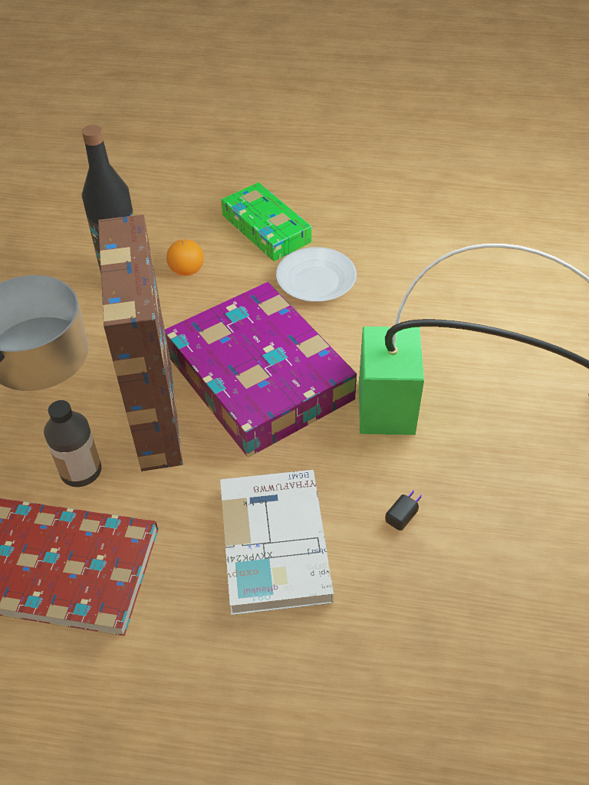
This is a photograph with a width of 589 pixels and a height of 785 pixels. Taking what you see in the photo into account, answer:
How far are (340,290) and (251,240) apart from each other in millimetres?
220

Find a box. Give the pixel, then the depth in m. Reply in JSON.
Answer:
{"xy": [260, 367], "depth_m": 1.300}

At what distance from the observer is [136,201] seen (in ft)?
5.47

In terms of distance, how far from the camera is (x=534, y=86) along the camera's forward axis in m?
1.92

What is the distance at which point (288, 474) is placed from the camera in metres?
1.22

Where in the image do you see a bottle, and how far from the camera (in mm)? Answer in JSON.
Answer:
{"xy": [71, 445], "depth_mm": 1167}

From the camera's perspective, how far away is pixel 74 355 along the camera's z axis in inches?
53.44

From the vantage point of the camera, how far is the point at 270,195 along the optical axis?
1.61 m

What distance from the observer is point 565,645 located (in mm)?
1078

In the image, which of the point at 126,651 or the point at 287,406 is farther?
the point at 287,406

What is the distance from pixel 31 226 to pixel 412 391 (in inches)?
33.14

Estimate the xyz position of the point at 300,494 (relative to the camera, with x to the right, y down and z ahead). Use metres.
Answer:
(0.008, 0.143, 1.195)

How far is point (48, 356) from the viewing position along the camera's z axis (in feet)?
4.31

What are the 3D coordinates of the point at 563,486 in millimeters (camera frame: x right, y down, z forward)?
(387, 135, 1231)

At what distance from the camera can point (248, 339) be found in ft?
4.39

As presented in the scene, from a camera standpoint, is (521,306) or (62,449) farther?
(521,306)

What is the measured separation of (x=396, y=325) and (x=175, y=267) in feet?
1.57

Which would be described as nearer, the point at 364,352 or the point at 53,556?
the point at 53,556

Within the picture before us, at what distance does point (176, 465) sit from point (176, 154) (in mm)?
789
